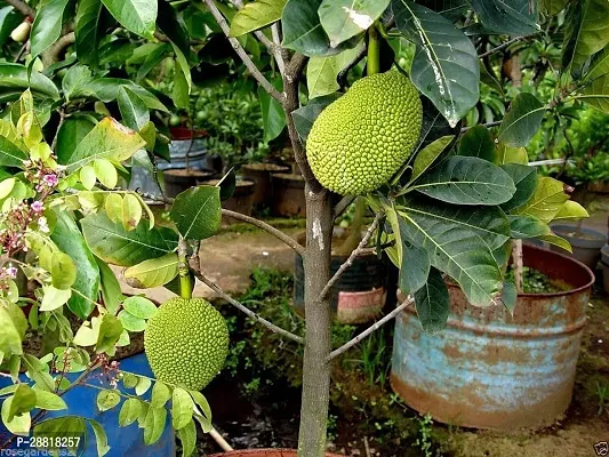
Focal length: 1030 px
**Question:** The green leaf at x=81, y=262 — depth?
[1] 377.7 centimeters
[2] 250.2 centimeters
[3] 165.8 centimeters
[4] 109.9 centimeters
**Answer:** 3

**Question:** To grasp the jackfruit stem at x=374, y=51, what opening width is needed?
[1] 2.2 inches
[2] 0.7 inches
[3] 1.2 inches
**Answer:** 2

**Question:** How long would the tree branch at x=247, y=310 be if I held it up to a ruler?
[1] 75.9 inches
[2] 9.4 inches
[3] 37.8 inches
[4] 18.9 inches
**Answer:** 2

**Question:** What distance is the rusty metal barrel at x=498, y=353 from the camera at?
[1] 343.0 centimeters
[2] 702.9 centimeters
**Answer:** 1

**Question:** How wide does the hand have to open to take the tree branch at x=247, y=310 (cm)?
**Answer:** 1.1 centimeters.

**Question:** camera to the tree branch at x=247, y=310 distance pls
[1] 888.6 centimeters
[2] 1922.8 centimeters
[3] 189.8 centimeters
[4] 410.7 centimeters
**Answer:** 3

